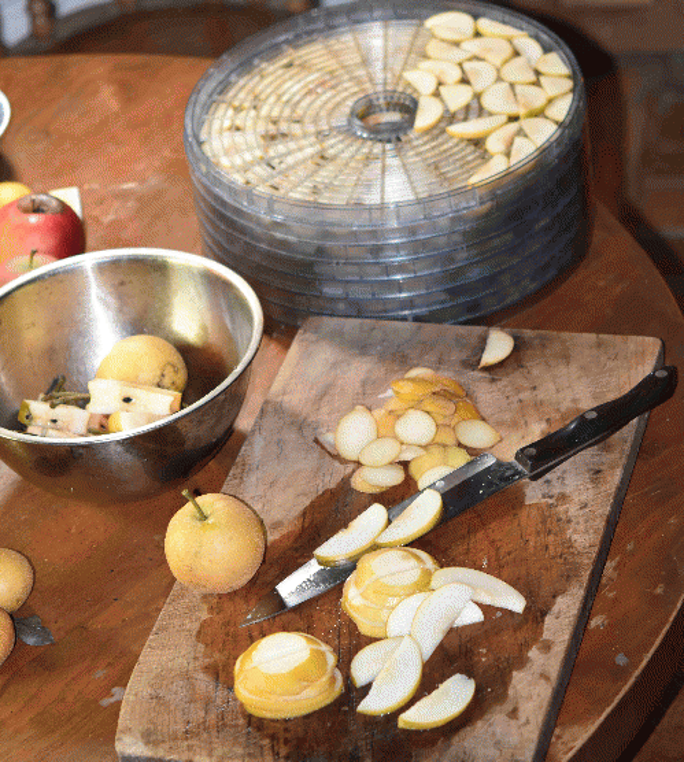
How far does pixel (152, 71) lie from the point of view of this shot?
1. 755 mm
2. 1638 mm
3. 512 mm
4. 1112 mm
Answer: 2.
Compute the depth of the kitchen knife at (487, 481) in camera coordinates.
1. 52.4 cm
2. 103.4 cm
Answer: 2.
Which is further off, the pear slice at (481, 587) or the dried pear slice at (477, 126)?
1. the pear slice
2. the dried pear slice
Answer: 2.
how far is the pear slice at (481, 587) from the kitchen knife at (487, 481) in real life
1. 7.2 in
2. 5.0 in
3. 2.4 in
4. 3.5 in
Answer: 4.
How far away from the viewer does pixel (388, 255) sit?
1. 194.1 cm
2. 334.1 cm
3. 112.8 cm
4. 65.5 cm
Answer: 3.
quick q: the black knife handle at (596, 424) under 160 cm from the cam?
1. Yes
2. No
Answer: 1.
